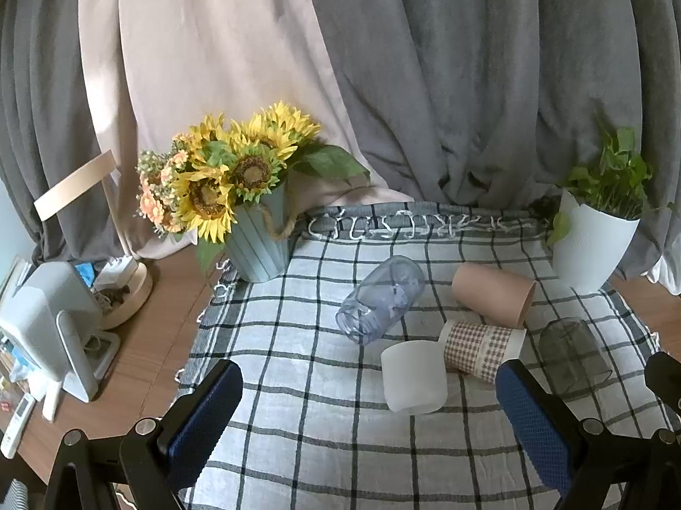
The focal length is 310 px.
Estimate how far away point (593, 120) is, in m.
0.358
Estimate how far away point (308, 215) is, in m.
0.567
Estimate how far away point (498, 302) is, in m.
0.358
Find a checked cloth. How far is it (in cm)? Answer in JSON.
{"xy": [318, 484], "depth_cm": 24.9}
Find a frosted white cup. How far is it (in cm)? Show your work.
Location: (412, 367)
Endpoints: (383, 380), (446, 374)
Span in the image = sqrt((446 - 383)^2 + (380 - 374)^2) = 63 px
Physical span ≈ 6.2 cm
Distance = focal length * physical span / span in the image = 310 * 6.2 / 63 = 30.5 cm
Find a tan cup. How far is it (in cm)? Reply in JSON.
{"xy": [493, 292], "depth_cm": 36.5}
